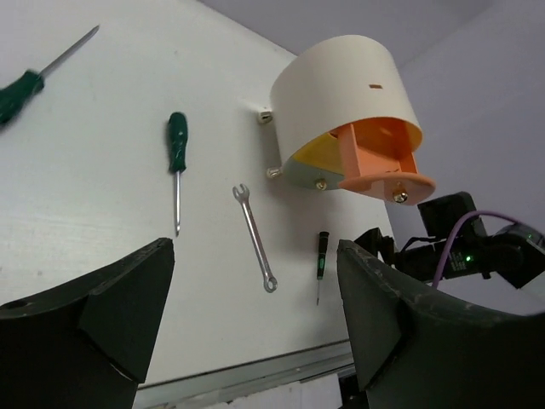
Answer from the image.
The z-distance from the camera to the small green light at (467,258) is 17.6 inches.
Along the camera's viewing axis, the spot at pixel (20,115) is 15.7 inches out.
The camera sees the spot at pixel (163,377) at a depth of 15.8 inches.
Checking the spot at pixel (161,24) against the spot at pixel (45,353), the farther from the camera turns out to be the spot at pixel (161,24).
Out of the spot at pixel (151,261) and the spot at pixel (129,112), closest to the camera is the spot at pixel (151,261).
